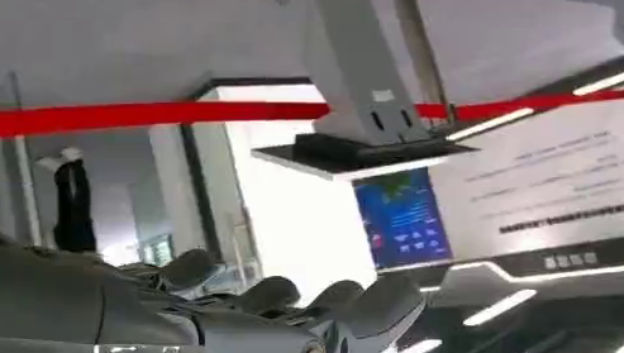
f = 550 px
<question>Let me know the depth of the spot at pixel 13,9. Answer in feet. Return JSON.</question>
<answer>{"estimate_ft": 6.8}</answer>
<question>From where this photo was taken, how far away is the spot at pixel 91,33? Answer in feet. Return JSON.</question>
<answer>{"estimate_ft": 8.0}</answer>
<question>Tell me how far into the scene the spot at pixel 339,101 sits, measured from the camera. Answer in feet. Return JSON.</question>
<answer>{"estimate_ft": 4.2}</answer>
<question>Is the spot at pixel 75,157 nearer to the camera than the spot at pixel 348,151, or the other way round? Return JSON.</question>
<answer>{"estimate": "spot at pixel 348,151"}</answer>
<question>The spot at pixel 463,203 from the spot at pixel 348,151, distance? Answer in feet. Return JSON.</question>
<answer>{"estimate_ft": 20.3}</answer>
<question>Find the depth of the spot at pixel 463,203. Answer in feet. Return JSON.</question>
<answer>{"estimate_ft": 23.4}</answer>
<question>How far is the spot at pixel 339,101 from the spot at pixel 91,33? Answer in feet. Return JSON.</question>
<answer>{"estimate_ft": 5.4}</answer>
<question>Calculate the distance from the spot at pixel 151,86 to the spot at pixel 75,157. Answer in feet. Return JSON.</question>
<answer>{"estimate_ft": 4.6}</answer>
